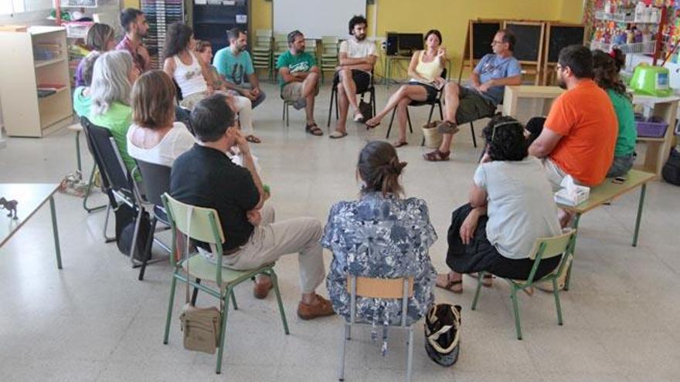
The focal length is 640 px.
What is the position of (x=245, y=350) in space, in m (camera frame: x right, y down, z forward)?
(-0.39, 0.66, 2.63)

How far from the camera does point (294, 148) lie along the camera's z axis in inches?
225

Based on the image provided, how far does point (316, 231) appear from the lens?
2740mm

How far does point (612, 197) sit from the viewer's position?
327cm

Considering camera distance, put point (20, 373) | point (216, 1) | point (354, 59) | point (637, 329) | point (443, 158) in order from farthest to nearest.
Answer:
point (216, 1) > point (354, 59) > point (443, 158) > point (637, 329) > point (20, 373)

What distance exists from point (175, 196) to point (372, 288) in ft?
2.78

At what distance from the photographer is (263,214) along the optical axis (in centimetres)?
287

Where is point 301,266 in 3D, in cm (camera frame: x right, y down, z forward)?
(-17, 33, 280)

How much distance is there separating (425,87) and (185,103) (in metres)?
2.22

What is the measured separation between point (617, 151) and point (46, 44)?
5.37 meters

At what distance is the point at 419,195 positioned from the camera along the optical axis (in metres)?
4.56

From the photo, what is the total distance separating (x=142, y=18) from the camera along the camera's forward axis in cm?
520

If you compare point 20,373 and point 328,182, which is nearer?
point 20,373

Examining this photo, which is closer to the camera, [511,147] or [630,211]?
[511,147]

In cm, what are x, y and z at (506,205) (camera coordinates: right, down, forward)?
(69, 6, 264)

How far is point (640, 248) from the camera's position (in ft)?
12.4

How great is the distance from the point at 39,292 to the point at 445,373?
6.35ft

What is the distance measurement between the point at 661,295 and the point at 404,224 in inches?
68.1

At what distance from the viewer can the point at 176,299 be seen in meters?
2.99

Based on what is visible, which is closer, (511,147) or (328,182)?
(511,147)

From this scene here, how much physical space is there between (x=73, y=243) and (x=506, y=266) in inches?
93.6

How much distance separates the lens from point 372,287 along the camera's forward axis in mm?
2270

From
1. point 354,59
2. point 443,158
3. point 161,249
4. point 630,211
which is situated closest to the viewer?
point 161,249
